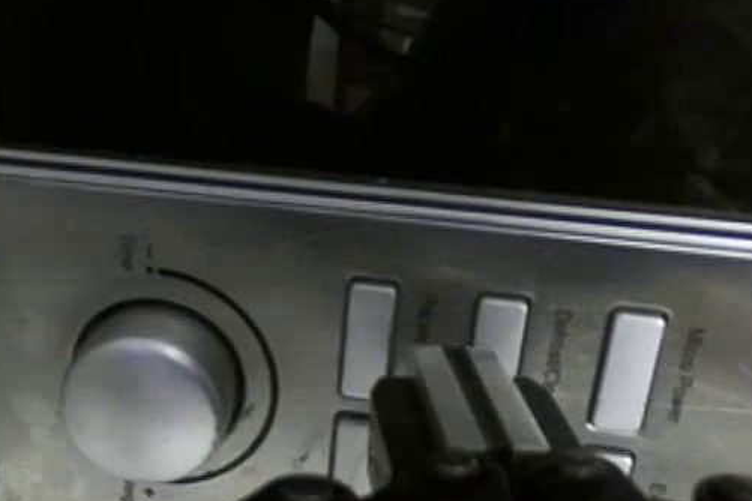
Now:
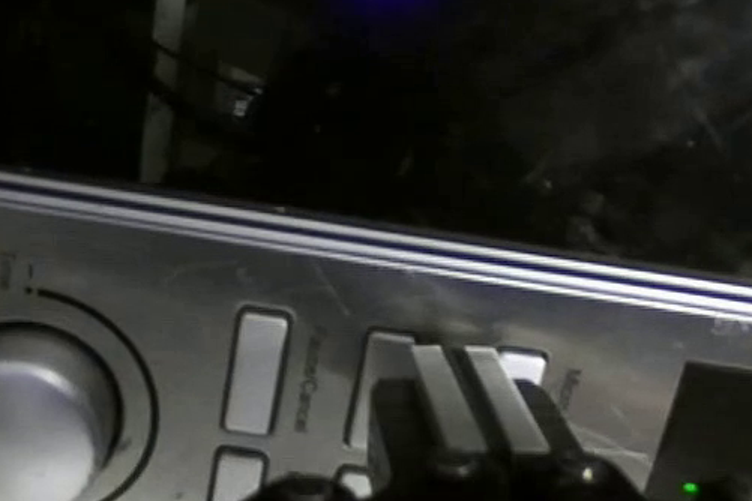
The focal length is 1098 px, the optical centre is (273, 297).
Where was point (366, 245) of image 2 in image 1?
[471, 212]
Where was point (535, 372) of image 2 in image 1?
[651, 334]
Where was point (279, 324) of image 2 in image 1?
[388, 293]
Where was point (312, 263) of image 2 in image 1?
[418, 232]
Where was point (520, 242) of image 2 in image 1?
[630, 201]
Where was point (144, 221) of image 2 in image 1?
[253, 198]
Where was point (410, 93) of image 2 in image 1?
[508, 56]
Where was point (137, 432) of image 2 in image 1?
[259, 399]
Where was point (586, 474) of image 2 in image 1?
on the gripper
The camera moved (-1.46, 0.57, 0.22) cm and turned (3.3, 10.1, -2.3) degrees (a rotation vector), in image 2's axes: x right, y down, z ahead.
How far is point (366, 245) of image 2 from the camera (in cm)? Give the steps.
Match in image 1: (471, 212)
Lens distortion: small
Without the rotation = (471, 212) rotated by (-3.3, -10.1, 2.3) degrees = (277, 280)
Disparity in x = 277 - 366 = -89 px
Pixels from centre = 277 - 273 = 4 px
Depth = (focal length * move right - pixels from centre * move ahead) / disparity = (1098 * (-1.46) - 4 * 0.22) / (-89) = (-1603.08 - 0.88) / (-89) = -1603.96 / (-89) = 18.0 cm
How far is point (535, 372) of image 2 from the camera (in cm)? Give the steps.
Match in image 1: (651, 334)
Lens distortion: small
Without the rotation = (651, 334) rotated by (-3.3, -10.1, 2.3) degrees = (443, 405)
Disparity in x = 443 - 535 = -92 px
Pixels from centre = 443 - 273 = 170 px
Depth = (focal length * move right - pixels from centre * move ahead) / disparity = (1098 * (-1.46) - 170 * 0.22) / (-92) = (-1603.08 - 37.4) / (-92) = -1640.48 / (-92) = 17.8 cm
